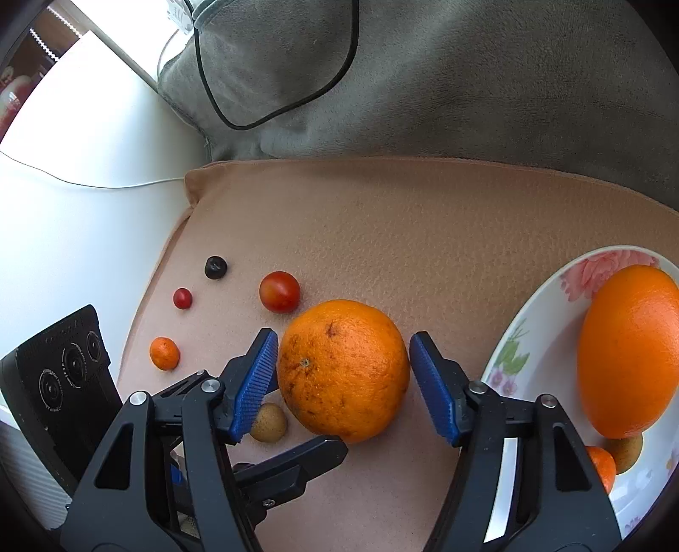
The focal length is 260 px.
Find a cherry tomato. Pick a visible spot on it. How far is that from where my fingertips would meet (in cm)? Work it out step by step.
Where the fingertips would meet: at (343, 340), depth ≈ 12.9 cm
Cherry tomato: at (279, 292), depth ≈ 18.2 cm
Forward = object depth - fingertip depth = 18.2 - 12.9 = 5.3 cm
Right of the fingertips ≈ -4.5 cm
Down from the fingertips ≈ -1.9 cm
Distance = sqrt(forward^2 + right^2 + down^2) = sqrt(5.3^2 + (-4.5)^2 + (-1.9)^2) = 7.2 cm
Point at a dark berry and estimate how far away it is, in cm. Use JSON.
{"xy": [215, 268], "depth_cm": 25.0}
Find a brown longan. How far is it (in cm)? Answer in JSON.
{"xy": [268, 423], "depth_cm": 14.3}
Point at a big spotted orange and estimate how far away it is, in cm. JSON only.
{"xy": [343, 368], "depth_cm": 10.3}
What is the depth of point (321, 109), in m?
0.179
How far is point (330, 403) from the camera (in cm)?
9.9
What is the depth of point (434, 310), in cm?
14.6
